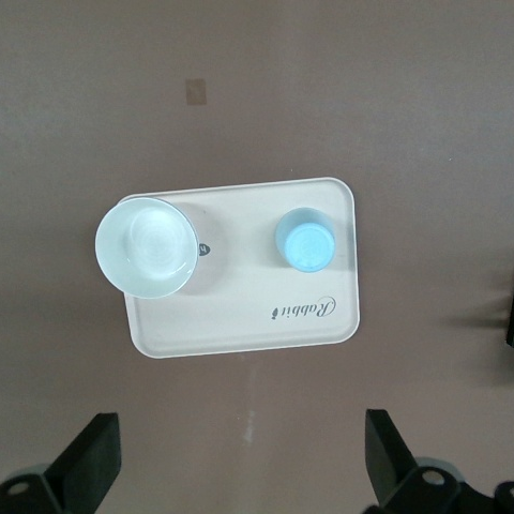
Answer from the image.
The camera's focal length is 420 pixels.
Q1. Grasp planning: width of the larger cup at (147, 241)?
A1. 4.6 inches

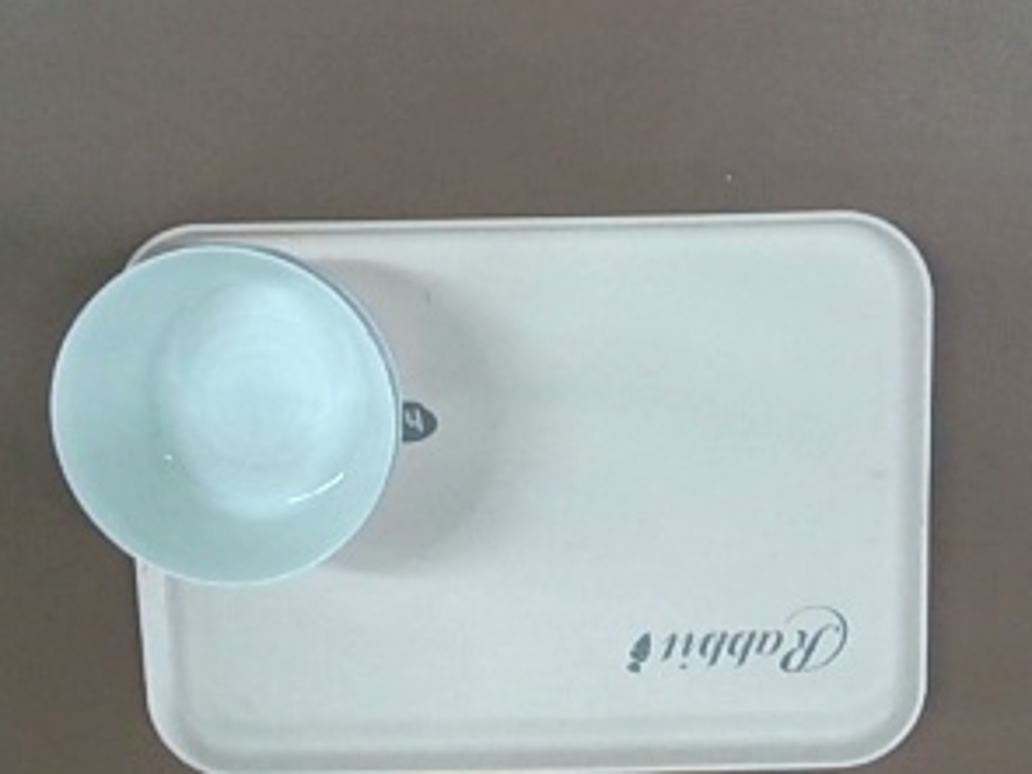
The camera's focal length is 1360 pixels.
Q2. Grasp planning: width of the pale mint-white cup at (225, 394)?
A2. 4.6 inches

